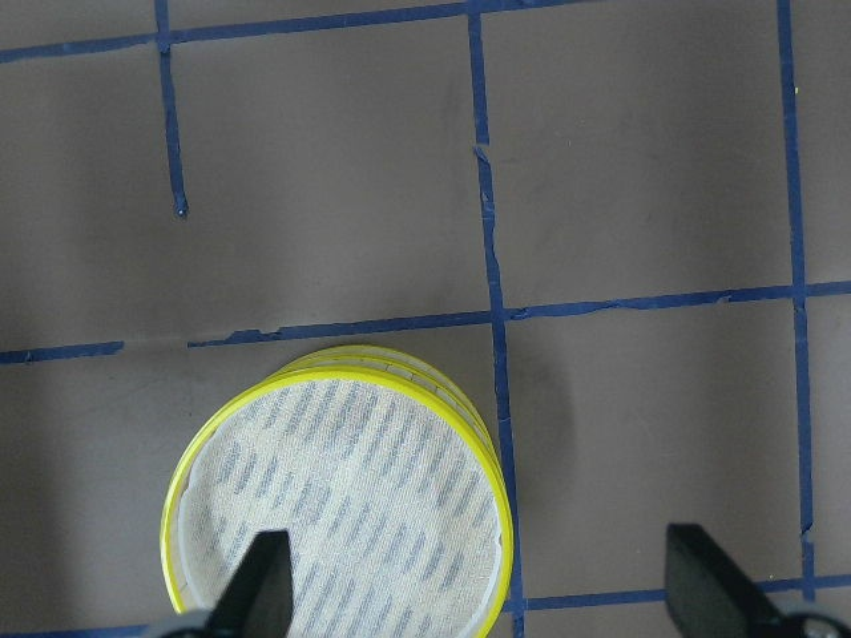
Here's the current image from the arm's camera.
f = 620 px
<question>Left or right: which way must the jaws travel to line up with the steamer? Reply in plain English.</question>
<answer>Left, that's it.</answer>
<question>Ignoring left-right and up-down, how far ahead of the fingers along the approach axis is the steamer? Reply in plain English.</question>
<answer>24.6 cm from the fingertips.</answer>
